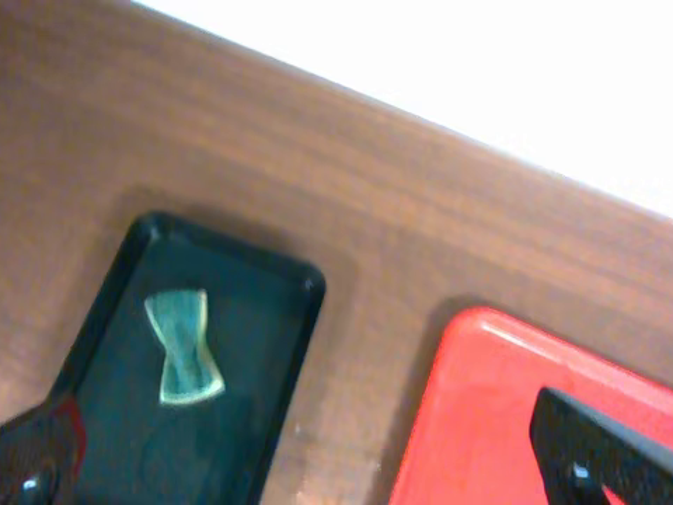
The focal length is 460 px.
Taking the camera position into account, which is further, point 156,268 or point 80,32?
point 80,32

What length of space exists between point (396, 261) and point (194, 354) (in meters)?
0.225

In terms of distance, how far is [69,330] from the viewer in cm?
39.9

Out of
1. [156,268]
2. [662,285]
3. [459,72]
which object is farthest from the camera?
[662,285]

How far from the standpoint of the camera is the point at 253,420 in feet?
1.329

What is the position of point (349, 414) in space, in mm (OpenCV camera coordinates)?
(12, 152, 427)

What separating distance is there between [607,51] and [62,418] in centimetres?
48.6

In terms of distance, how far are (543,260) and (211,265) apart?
36.7 centimetres

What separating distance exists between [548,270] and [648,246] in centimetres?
14.5

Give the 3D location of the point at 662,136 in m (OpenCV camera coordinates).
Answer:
(0.330, -0.117, 0.476)

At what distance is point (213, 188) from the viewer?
472mm

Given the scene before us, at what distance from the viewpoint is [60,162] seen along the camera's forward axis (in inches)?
17.62

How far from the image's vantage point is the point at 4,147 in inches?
17.33

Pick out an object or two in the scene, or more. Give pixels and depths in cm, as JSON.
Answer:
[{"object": "black tray", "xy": [254, 407], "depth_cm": 40.9}, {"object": "table", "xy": [310, 476], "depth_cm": 40.2}, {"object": "sponge", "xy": [184, 368], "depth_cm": 37.9}]

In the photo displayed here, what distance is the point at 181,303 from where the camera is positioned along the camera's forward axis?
1.296 feet

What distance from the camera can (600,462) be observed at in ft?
0.250

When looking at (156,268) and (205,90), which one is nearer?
(156,268)

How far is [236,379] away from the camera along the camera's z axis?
0.413m
